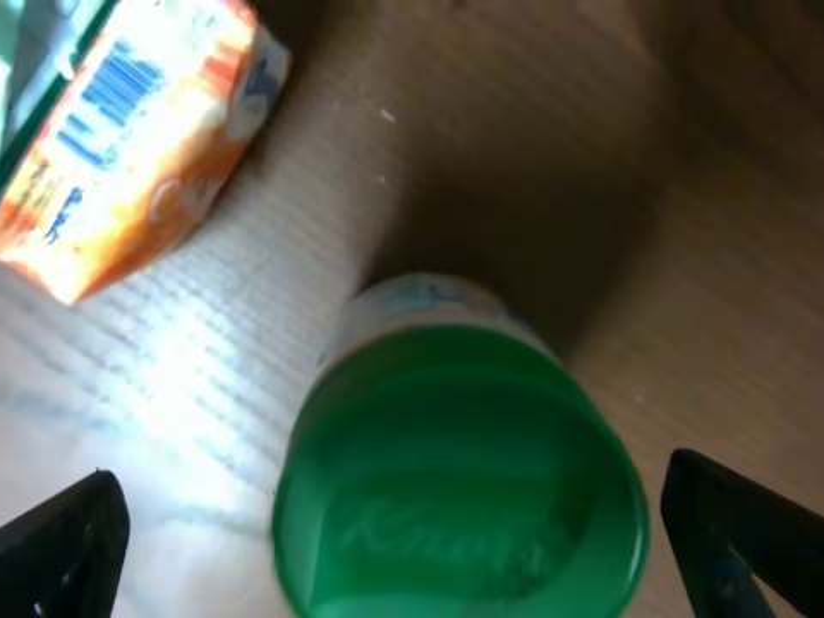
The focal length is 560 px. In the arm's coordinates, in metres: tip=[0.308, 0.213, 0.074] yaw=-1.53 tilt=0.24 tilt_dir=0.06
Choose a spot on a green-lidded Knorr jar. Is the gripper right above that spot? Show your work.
Green-lidded Knorr jar: at (462, 490)
Going straight down, the gripper lands at: (378, 510)
Error right in the picture ~ 0.013 m
Error up in the picture ~ 0.005 m
Picture right, in the arm's axes = (cos(yaw), sin(yaw)) = (cos(-1.53), sin(-1.53)) = (0.041, -0.999)
Picture up, in the arm's axes = (-sin(yaw), cos(yaw)) = (0.999, 0.041)
Move = error right * picture right + error up * picture up = 0.013 * (0.041, -0.999) + 0.005 * (0.999, 0.041) = (0.006, -0.013) m
Goal = tip + move = (0.308, 0.213) + (0.006, -0.013) = (0.314, 0.200) m
Distance to move = sqrt(0.006**2 + (-0.013)**2) = 0.014 m
Lined up (within 0.02 m)? 0.014 < 0.02, so yes
